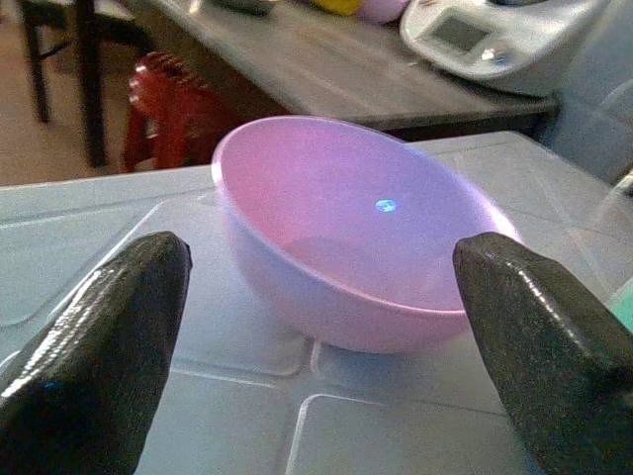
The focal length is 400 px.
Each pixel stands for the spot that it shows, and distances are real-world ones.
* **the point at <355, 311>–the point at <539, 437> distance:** 6.3 centimetres
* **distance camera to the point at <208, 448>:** 13.6 centimetres
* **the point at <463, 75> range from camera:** 67.0 centimetres
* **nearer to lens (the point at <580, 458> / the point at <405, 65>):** the point at <580, 458>
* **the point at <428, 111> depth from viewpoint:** 50.6 centimetres
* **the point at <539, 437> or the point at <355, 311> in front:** the point at <539, 437>
